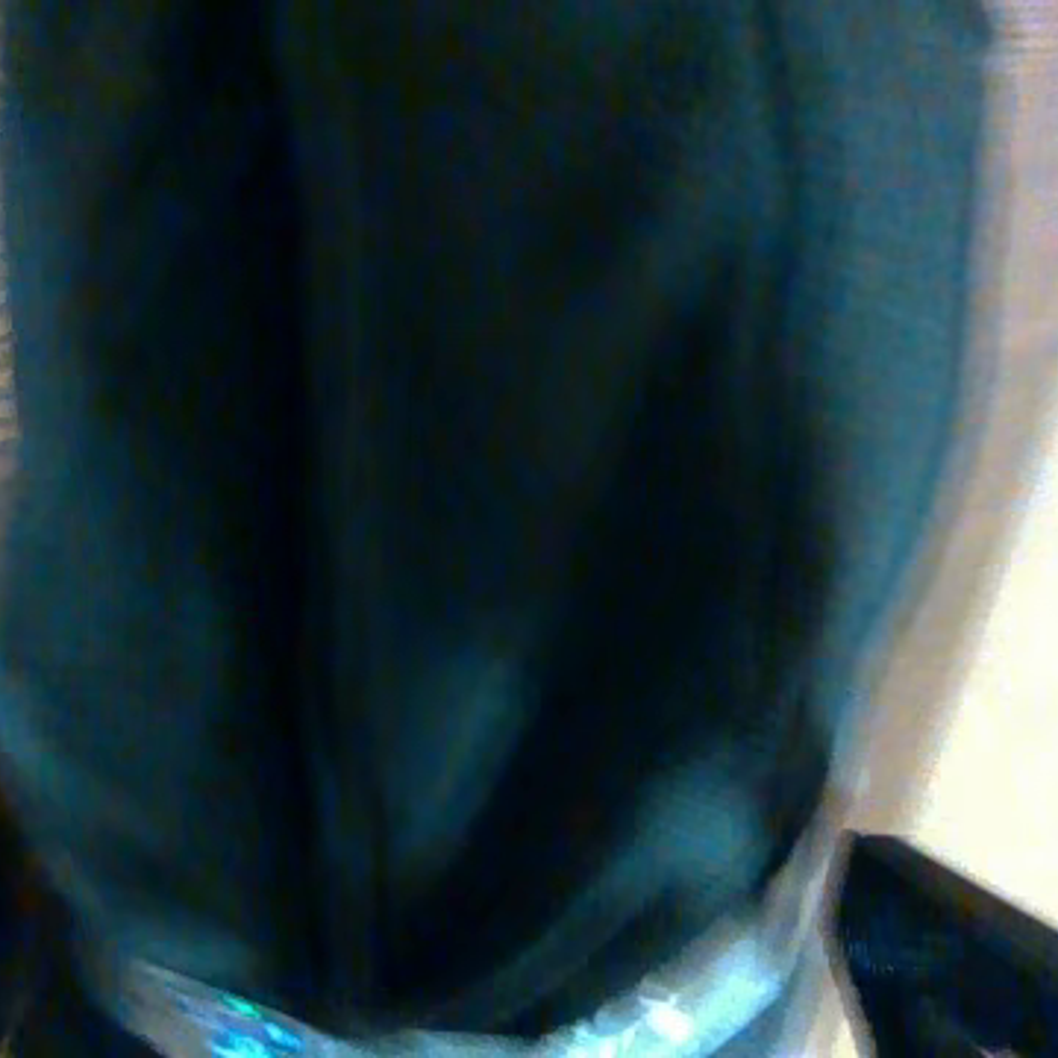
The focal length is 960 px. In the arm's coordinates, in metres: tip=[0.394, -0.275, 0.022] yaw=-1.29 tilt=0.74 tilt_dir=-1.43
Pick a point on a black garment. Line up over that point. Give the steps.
Black garment: pixel (489, 274)
Going straight down, the gripper lands at: (242, 699)
Error right in the image ≈ 0.030 m
Error up in the image ≈ 0.050 m
Image right, in the arm's axes = (cos(yaw), sin(yaw)) = (cos(-1.29), sin(-1.29)) = (0.277, -0.961)
Image up, in the arm's axes = (-sin(yaw), cos(yaw)) = (0.961, 0.277)
Move = error right · image right + error up · image up = 0.030 · (0.277, -0.961) + 0.050 · (0.961, 0.277) = (0.056, -0.015) m
New position = tip + move = (0.394, -0.275) + (0.056, -0.015) = (0.450, -0.290) m
Distance to move = √(0.056² + (-0.015)²) = 0.058 m
Already lined up (within 0.02 m)? 0.058 ≥ 0.02, so no
